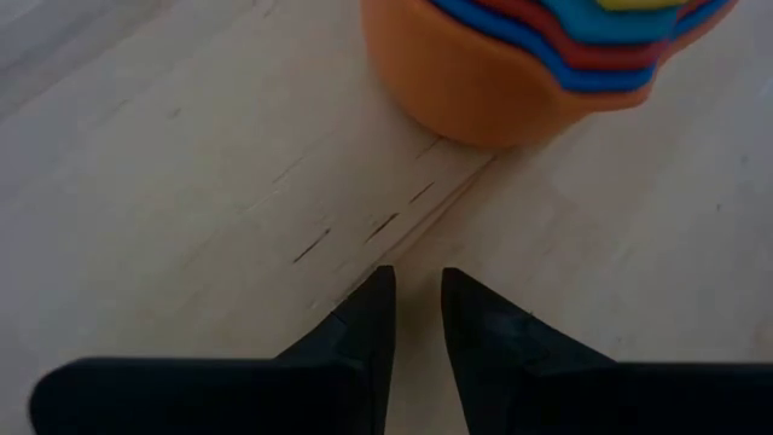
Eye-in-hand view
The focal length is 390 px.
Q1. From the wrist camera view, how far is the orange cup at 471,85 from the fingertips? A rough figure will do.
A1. 5 centimetres away.

